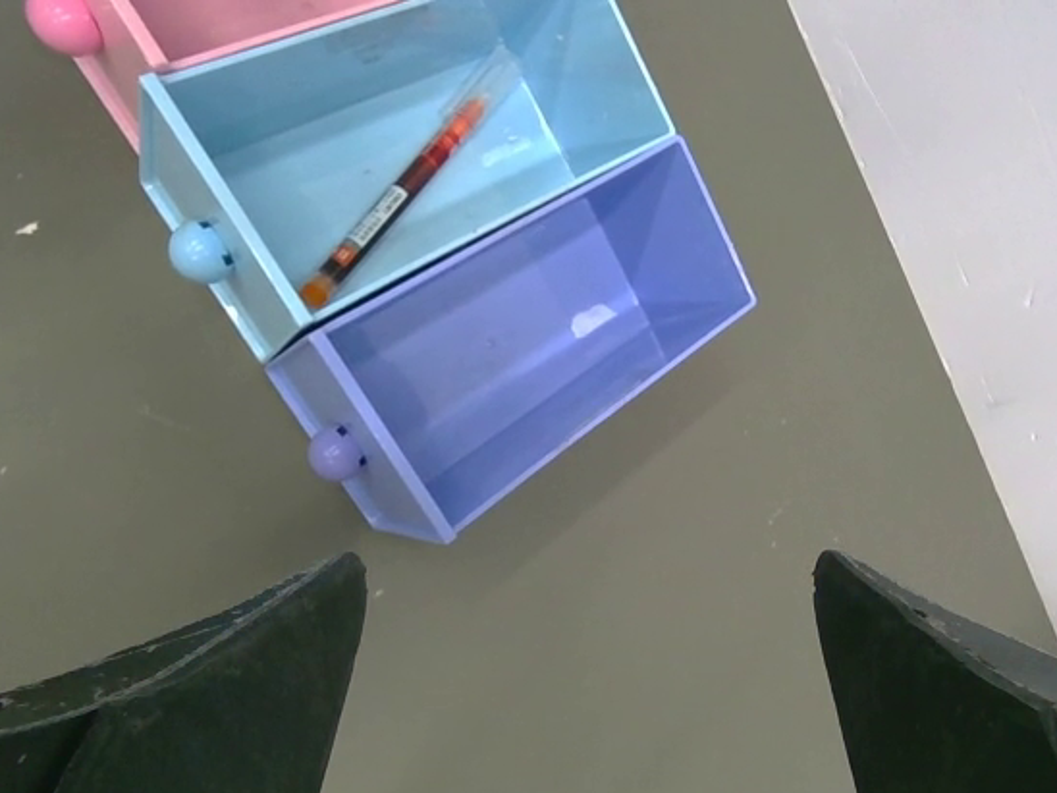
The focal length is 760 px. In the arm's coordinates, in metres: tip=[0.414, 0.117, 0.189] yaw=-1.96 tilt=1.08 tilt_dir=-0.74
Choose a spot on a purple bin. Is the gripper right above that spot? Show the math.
Purple bin: at (533, 338)
Where the gripper would land: (350, 559)
Gap right in the image ≈ 0.073 m
Gap up in the image ≈ 0.097 m
Image right, in the arm's axes = (cos(yaw), sin(yaw)) = (cos(-1.96), sin(-1.96)) = (-0.379, -0.925)
Image up, in the arm's axes = (-sin(yaw), cos(yaw)) = (0.925, -0.379)
Move = gap right * image right + gap up * image up = 0.073 * (-0.379, -0.925) + 0.097 * (0.925, -0.379) = (0.062, -0.104) m
New position = tip + move = (0.414, 0.117) + (0.062, -0.104) = (0.476, 0.013) m
Distance to move = sqrt(0.062^2 + (-0.104)^2) = 0.121 m
Lined up (within 0.02 m)? 0.121 >= 0.02, so no
